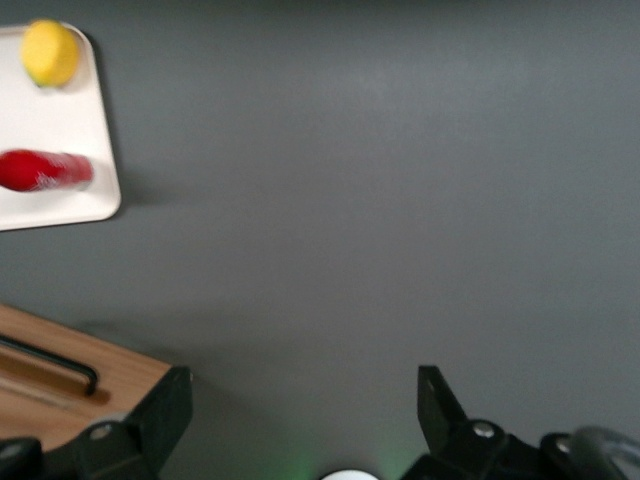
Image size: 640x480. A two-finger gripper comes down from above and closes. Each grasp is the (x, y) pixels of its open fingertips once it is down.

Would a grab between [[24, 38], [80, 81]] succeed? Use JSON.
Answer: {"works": true}

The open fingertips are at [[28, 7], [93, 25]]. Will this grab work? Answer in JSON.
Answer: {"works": false, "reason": "slips"}

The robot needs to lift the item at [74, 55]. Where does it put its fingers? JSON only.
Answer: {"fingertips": [[42, 89], [79, 35]]}

